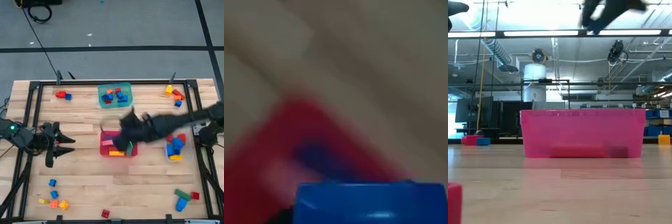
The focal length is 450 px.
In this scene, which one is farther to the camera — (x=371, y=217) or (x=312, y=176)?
(x=312, y=176)

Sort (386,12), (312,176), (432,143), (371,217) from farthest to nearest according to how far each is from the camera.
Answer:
(386,12) > (432,143) > (312,176) > (371,217)

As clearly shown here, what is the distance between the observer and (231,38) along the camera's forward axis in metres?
0.390

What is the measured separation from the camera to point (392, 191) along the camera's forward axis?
3.48 inches

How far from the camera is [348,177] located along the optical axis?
1.040ft

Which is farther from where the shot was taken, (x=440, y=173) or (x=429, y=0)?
(x=429, y=0)

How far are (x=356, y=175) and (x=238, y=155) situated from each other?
0.278 feet

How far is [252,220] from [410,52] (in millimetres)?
184

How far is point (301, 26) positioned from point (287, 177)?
140 mm

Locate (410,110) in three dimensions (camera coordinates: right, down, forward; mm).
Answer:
(58, 0, 355)

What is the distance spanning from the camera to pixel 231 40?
38.9 centimetres

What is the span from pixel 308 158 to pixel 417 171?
0.272 ft

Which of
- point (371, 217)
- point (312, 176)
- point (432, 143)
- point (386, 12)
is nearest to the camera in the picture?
point (371, 217)

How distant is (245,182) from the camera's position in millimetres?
313

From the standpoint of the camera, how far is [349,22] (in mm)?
387

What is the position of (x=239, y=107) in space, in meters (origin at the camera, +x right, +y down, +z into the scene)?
(-0.079, -0.003, 0.366)

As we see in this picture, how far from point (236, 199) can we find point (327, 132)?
0.270 ft

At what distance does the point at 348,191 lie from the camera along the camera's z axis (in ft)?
0.291

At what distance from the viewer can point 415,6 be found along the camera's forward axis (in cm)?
38.9

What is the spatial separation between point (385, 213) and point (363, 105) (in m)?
0.276

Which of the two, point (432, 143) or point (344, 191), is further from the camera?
point (432, 143)

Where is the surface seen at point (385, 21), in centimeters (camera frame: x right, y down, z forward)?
(4.2, -7.6, 38.5)

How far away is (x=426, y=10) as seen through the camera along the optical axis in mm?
386
